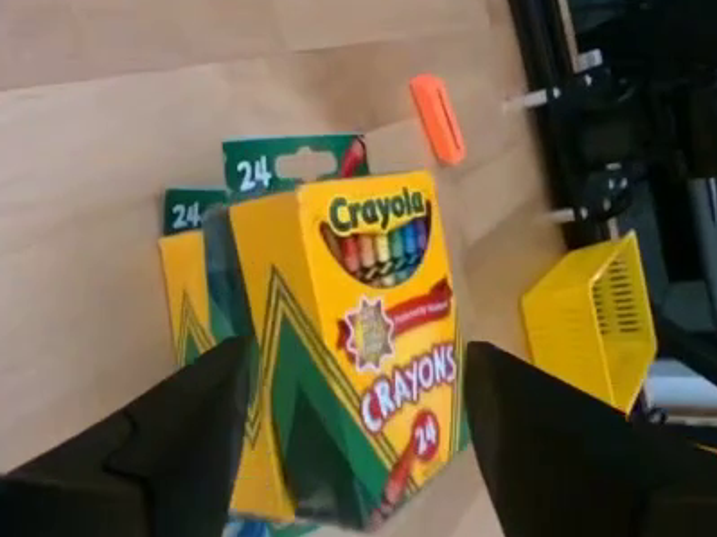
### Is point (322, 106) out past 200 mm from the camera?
yep

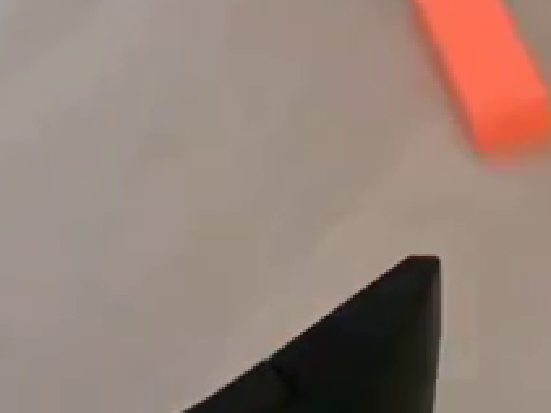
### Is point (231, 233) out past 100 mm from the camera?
yep

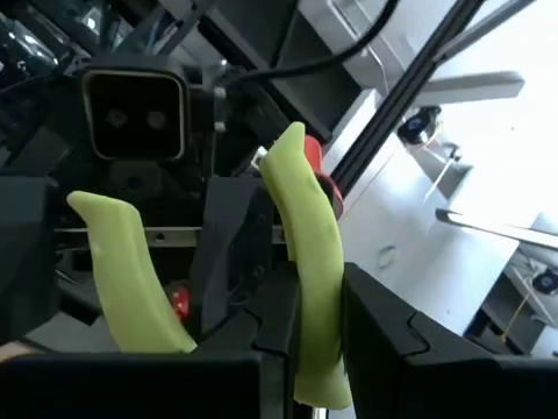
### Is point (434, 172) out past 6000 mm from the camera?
nope

